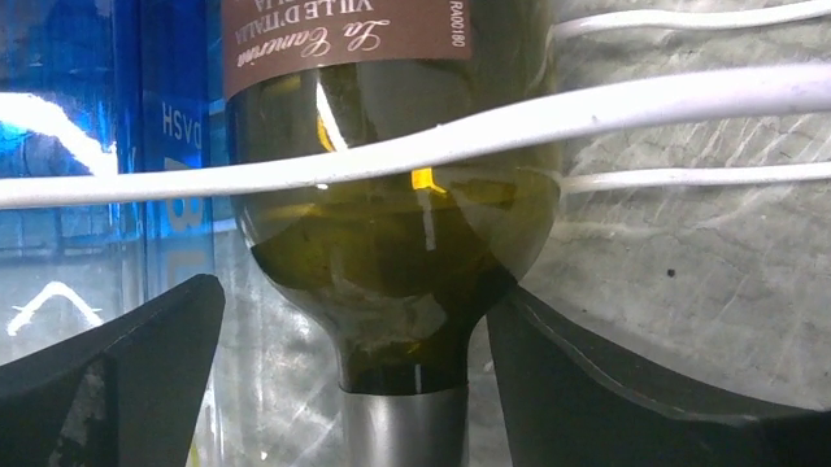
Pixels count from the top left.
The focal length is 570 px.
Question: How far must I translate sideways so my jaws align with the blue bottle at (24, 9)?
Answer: Left: 7.8 cm.

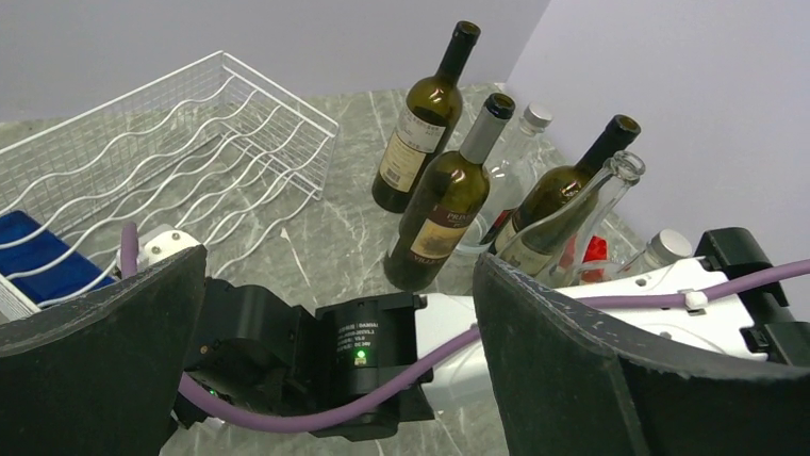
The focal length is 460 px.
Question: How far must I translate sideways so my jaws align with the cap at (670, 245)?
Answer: Right: 30.2 cm.

